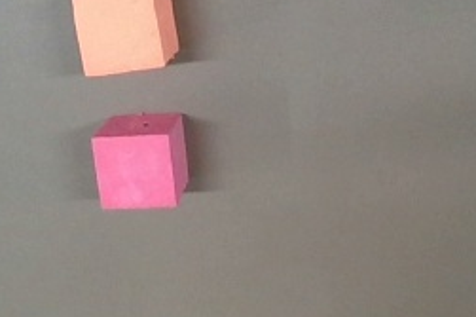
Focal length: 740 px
**Question:** If a marble started at the orange block at pixel x=126, y=21 and rolled straight toward the right edge of the photo, would it cross the photo's centre line?
[A] yes
[B] no
**Answer:** [A] yes

**Question:** Would a small pan to the right move the pinkish-red cube at pixel x=139, y=149 closer to the edge of the picture?
[A] yes
[B] no
**Answer:** [A] yes

